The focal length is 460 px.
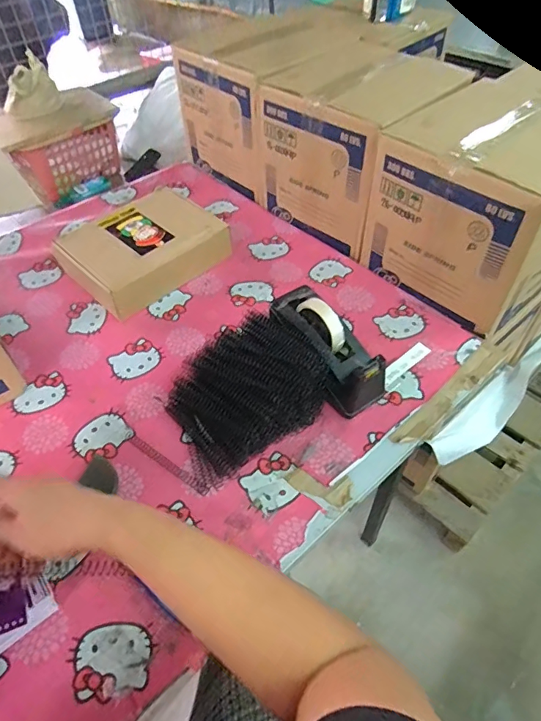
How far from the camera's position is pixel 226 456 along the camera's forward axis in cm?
63.2

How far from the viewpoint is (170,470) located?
0.640m

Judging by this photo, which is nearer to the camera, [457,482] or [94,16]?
[457,482]

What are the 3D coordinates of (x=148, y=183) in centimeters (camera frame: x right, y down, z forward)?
(-29.5, -42.7, 111.9)

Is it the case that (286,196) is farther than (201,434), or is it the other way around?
(286,196)

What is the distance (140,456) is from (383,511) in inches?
25.80

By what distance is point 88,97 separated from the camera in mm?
1614

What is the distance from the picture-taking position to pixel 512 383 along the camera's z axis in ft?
3.634

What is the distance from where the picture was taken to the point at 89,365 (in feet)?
2.487

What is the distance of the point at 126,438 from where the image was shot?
2.213ft

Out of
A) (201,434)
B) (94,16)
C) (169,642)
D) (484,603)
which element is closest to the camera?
(169,642)

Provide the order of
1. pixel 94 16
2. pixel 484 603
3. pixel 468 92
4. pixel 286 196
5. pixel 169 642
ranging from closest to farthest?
pixel 169 642, pixel 468 92, pixel 286 196, pixel 484 603, pixel 94 16

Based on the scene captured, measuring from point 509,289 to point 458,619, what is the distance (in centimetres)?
85.8

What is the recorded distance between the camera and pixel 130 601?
52.6cm

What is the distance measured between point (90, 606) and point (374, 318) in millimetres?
599

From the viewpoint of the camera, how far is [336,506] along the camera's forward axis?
60.1cm

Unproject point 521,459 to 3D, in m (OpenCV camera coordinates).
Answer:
(0.703, 0.279, 1.298)

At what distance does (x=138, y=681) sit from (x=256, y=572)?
242mm

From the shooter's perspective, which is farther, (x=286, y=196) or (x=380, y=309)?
(x=286, y=196)

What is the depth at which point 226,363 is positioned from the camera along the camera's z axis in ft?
2.185

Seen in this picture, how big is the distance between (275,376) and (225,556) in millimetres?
301

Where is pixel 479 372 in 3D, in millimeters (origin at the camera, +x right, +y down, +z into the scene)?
(329, 19, 732)

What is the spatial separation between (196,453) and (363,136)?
1.877 ft
